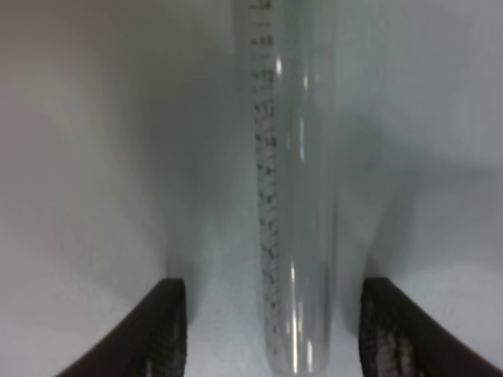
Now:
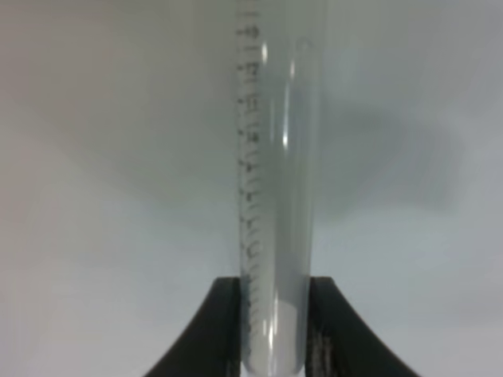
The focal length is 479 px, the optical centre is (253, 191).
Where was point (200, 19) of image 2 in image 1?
out of view
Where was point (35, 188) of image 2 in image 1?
out of view
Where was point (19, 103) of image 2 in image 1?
out of view
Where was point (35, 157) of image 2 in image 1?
out of view
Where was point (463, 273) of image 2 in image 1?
out of view
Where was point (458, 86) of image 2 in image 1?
out of view
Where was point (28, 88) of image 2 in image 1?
out of view
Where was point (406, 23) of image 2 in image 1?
out of view
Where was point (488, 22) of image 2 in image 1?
out of view
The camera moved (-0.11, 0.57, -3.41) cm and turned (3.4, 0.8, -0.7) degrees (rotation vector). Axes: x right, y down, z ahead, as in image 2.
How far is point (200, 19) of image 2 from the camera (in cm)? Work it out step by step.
Same point in image 1: out of view, so can't triangulate
Estimated depth ~ 11.8 cm
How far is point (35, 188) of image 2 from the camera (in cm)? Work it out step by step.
Same point in image 1: out of view, so can't triangulate
Estimated depth ~ 13.3 cm
